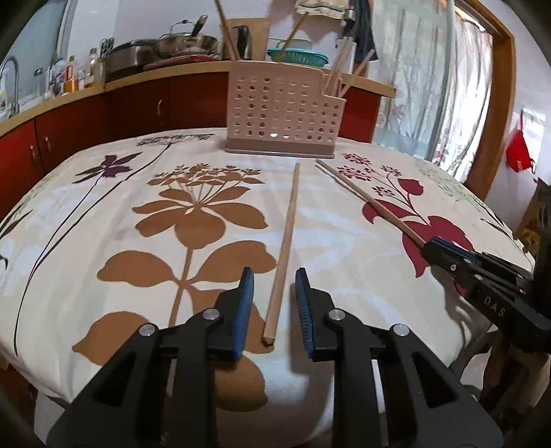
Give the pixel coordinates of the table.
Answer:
(86, 220)

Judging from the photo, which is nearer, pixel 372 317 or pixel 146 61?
pixel 372 317

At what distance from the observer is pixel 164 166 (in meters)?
0.26

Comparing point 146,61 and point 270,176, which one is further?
point 146,61

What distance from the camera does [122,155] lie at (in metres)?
0.30

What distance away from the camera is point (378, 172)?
1.070ft

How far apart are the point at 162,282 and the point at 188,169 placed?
0.594ft

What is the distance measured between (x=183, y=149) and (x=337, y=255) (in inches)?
11.71

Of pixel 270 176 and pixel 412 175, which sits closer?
pixel 270 176

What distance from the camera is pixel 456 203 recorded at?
0.28 m

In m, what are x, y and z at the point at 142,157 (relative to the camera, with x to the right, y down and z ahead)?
(-0.216, -0.107, 0.286)

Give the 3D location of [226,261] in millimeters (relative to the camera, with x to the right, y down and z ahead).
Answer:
(-33, 26, 140)

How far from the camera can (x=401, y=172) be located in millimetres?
346

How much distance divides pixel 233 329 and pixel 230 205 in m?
0.14

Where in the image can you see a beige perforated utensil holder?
(282, 110)

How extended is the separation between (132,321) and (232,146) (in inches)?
11.13

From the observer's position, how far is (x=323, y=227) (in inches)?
7.15

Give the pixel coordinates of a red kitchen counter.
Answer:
(103, 103)

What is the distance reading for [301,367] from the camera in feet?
0.29

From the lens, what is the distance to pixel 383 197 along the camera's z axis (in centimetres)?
24.8
